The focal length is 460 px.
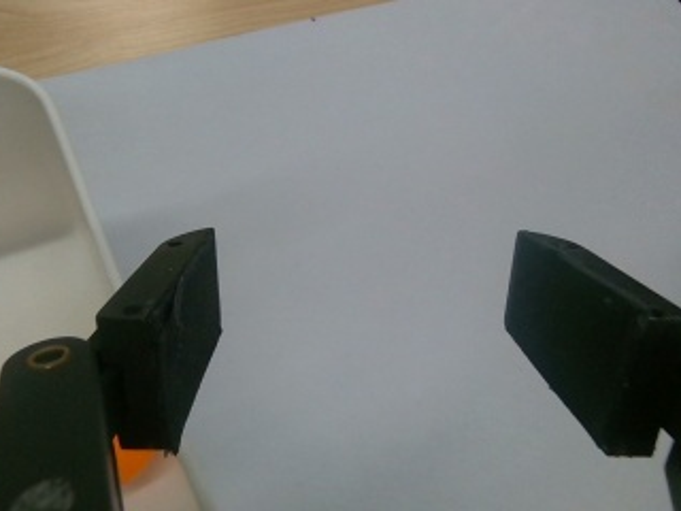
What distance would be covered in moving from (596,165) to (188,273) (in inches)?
13.88

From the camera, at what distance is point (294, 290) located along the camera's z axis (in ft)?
0.807

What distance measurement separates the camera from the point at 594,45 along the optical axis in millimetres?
406

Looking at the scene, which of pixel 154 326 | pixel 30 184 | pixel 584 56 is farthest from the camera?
pixel 584 56

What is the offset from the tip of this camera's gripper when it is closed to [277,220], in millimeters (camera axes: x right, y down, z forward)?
(-40, -22, 147)

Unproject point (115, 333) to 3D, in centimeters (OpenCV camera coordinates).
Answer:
(-3.3, 1.2, 6.7)

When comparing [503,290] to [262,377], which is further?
[503,290]

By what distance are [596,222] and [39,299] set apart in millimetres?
342

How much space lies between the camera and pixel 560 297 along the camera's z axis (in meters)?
0.089

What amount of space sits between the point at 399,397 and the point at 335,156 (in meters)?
0.146

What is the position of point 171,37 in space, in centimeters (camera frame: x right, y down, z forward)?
(-11.6, -15.0, 31.0)

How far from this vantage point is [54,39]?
28.3 cm

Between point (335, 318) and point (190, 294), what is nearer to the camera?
point (190, 294)

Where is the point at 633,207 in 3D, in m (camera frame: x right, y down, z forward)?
(0.212, -0.035, 0.345)

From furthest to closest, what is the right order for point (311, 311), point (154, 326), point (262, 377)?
1. point (311, 311)
2. point (262, 377)
3. point (154, 326)

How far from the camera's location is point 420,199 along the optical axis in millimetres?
293

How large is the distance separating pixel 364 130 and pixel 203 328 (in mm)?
237

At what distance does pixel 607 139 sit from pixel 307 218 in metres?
0.256

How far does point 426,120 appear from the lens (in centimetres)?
32.0

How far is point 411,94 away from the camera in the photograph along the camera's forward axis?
0.326 meters

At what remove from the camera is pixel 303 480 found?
210 millimetres

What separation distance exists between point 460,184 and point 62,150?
0.236 m

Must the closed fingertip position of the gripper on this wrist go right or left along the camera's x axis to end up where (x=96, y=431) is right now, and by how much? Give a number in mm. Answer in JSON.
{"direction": "left", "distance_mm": 33}

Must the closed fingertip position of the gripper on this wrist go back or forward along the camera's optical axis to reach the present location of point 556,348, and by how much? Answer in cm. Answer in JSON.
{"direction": "back", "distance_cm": 2.2}

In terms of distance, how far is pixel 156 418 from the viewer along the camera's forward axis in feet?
0.233

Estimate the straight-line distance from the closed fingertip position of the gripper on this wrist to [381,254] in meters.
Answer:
0.158

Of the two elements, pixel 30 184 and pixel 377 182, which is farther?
pixel 377 182
